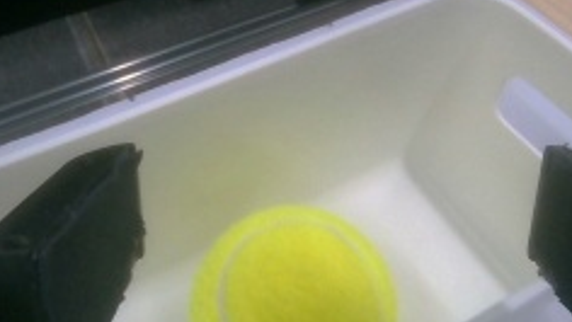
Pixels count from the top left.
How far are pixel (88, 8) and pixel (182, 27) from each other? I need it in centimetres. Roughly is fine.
around 22 centimetres
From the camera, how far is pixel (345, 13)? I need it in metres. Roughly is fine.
around 1.33 metres
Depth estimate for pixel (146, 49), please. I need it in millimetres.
around 1226 millimetres
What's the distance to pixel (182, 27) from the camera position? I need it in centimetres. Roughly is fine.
around 127 centimetres
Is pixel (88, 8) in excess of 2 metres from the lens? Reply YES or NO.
NO
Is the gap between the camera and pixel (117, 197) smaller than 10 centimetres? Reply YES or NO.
YES
